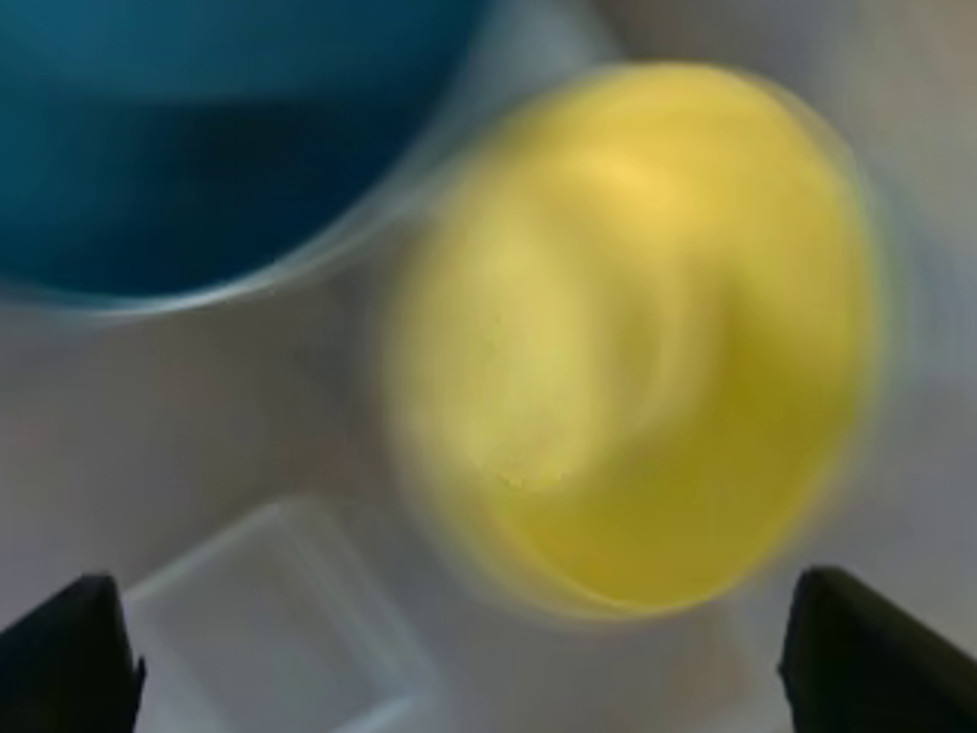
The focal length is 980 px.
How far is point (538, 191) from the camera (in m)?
0.25
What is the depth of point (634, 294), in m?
0.25
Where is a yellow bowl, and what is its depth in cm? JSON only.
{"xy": [637, 309], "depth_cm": 24.9}
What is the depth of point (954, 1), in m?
0.28
